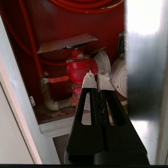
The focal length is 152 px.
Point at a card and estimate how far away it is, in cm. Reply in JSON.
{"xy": [66, 43], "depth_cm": 52.4}
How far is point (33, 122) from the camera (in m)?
0.546
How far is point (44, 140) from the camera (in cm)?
58.4
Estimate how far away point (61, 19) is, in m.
0.571
